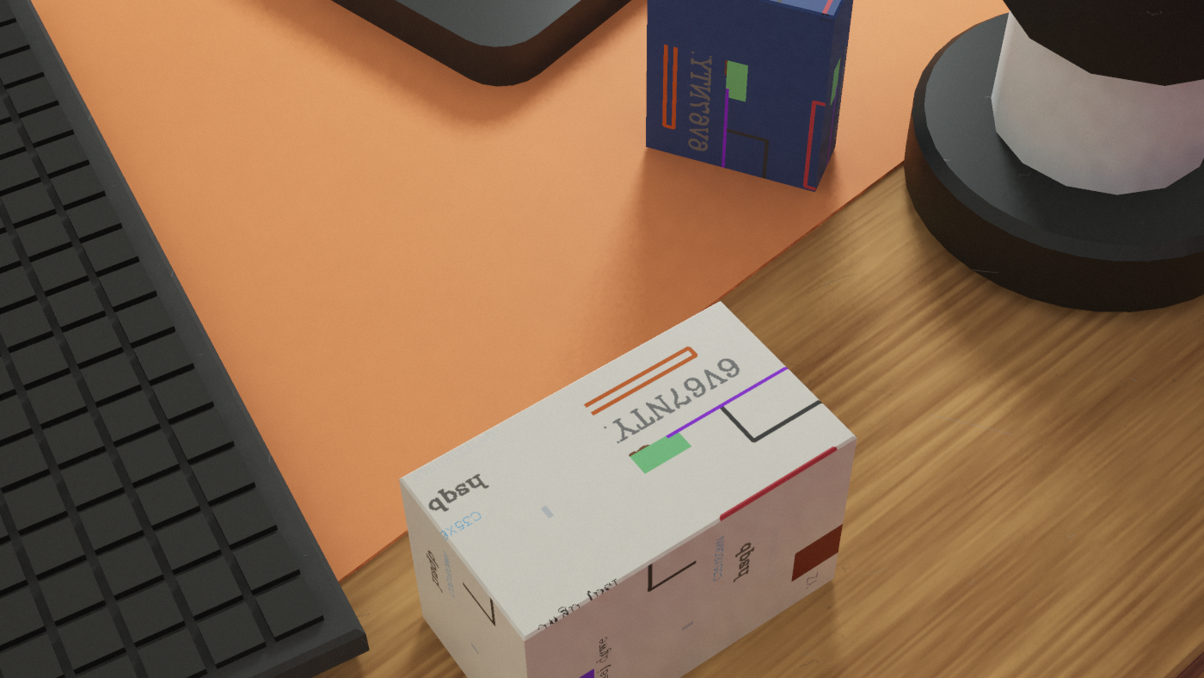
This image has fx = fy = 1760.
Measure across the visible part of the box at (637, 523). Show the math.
Physical size ≈ 14.1 cm
Opposite edges: (436, 635), (833, 415)
Apparent size = √((833 - 436)² + (635 - 415)²) = 454 px
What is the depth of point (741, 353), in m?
0.528
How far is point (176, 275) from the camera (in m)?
0.653
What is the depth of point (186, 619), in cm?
54.2
